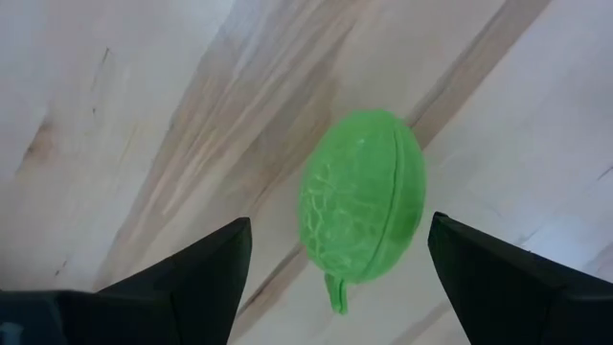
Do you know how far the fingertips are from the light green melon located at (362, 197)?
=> 1.5 centimetres
